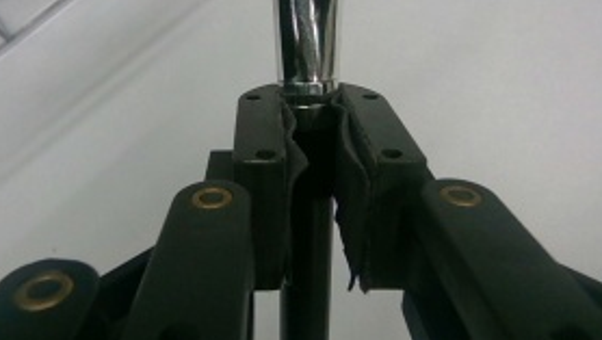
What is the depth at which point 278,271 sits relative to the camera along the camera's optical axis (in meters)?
0.085

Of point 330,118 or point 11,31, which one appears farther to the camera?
point 11,31

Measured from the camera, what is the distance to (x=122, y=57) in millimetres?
186

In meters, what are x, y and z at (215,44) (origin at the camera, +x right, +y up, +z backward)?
(-0.035, 0.052, -0.190)

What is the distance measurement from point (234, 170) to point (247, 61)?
12.0 cm

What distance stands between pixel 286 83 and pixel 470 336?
0.052 meters

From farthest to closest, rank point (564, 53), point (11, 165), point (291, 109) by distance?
point (564, 53)
point (11, 165)
point (291, 109)

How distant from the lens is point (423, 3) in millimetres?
198

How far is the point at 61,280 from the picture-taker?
6.1 centimetres

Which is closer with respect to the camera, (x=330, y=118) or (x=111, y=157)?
(x=330, y=118)

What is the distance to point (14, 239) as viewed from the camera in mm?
175

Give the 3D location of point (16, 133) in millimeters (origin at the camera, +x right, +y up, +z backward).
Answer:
(-113, 15, -180)

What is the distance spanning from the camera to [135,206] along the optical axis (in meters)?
0.180

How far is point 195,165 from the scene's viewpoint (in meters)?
0.184

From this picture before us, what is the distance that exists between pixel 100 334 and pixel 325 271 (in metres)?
0.053

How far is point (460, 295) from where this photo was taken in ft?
0.209

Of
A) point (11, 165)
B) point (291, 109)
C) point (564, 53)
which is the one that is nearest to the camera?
point (291, 109)

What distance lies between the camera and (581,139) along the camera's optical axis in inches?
7.72

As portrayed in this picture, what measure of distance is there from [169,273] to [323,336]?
0.190ft

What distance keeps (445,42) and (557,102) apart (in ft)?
0.171

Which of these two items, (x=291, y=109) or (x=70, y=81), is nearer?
(x=291, y=109)

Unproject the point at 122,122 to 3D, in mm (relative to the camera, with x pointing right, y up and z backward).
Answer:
(-72, 19, -184)
